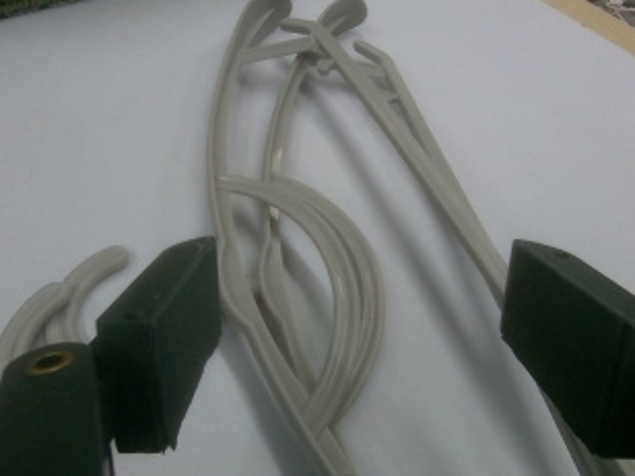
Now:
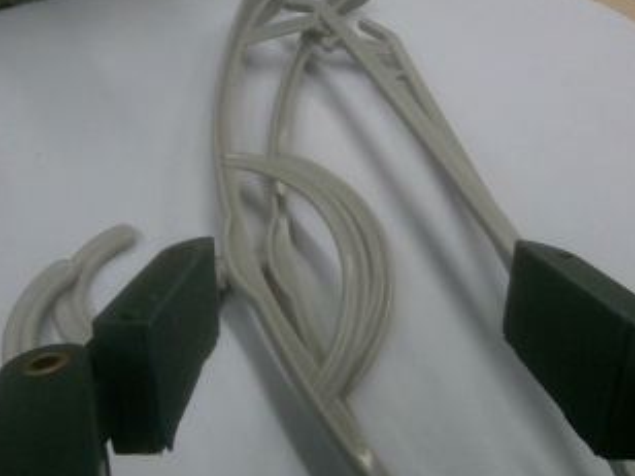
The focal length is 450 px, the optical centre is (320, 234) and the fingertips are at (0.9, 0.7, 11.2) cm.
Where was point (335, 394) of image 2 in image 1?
[324, 424]
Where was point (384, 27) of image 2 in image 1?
[378, 50]
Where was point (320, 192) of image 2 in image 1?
[312, 217]
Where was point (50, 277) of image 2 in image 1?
[42, 299]
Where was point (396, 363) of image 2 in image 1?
[386, 390]
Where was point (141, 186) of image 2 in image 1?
[135, 206]
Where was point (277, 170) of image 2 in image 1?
[270, 194]
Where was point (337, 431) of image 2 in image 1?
[325, 462]
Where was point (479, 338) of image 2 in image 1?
[466, 363]
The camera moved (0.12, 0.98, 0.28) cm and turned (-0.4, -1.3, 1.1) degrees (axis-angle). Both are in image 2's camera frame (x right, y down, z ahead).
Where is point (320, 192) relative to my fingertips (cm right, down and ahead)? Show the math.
Match in image 1: (312, 217)
Lens distortion: small
Corrected for the turn = (312, 217) rotated by (0.4, 1.3, -1.1) degrees = (322, 214)
Shift in y = 214 - 192 = 22 px
Pixels from centre = 214 - 234 = -20 px
Depth = (focal length * move down - pixels from centre * move ahead) / shift = (450 * 0.98 - (-20) * 0.28) / 22 = (441 - (-5.6)) / 22 = 446.6 / 22 = 20.3 cm
Right of the camera = (x - centre x) * depth / focal length = (320 - 320) * 20.3 / 450 = 0.0 cm
Down from the camera = (y - centre y) * depth / focal length = (192 - 234) * 20.3 / 450 = -1.9 cm
From the fingertips = (right, down, depth) - fingertips = (0.0, -1.9, 20.3) - (0.9, 0.7, 11.2) = (-0.9, -2.6, 9.1) cm
If I closed now, would that point be between the fingertips? no
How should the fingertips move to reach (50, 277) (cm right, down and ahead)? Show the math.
Match in image 1: (42, 299)
Lens distortion: small
Corrected for the turn = (42, 299) rotated by (0.4, 1.3, -1.1) degrees = (57, 300)
Shift in y = 300 - 277 = 23 px
Pixels from centre = 300 - 234 = 66 px
Depth = (focal length * move down - pixels from centre * move ahead) / shift = (450 * 0.98 - 66 * 0.28) / 23 = (441 - 18.48) / 23 = 422.52 / 23 = 18.4 cm
Right of the camera = (x - centre x) * depth / focal length = (50 - 320) * 18.4 / 450 = -11.0 cm
Down from the camera = (y - centre y) * depth / focal length = (277 - 234) * 18.4 / 450 = 1.8 cm
From the fingertips = (right, down, depth) - fingertips = (-11.0, 1.8, 18.4) - (0.9, 0.7, 11.2) = (-11.9, 1.1, 7.2) cm
If I closed now, would that point be between the fingertips? no
